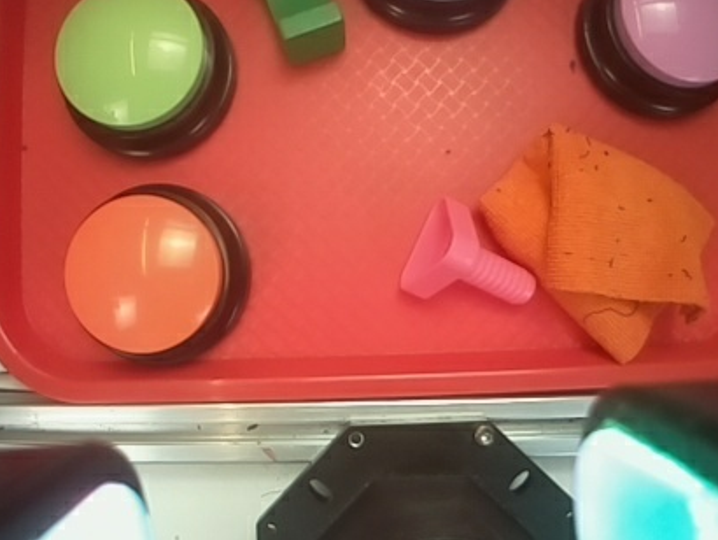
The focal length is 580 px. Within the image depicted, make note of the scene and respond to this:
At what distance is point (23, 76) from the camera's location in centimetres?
29.3

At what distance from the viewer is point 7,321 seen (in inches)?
10.98

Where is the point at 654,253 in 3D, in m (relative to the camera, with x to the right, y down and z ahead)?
(0.138, -0.008, 0.264)

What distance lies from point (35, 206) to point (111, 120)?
6.6 centimetres

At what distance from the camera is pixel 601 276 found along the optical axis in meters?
0.260

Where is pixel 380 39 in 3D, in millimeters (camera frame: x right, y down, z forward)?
(11, -118, 293)

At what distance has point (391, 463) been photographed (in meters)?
0.268

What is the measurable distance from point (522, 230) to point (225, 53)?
169mm

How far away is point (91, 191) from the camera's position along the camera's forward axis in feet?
0.952

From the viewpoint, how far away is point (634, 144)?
0.292 m

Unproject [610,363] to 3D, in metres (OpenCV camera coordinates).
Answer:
(0.124, 0.046, 0.280)

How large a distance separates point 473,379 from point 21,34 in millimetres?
290

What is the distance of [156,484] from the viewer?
281 millimetres

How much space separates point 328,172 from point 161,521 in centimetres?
19.0

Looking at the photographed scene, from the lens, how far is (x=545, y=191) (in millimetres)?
276

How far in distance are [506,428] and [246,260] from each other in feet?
0.500

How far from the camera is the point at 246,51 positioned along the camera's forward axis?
294mm

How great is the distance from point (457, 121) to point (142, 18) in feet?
0.520
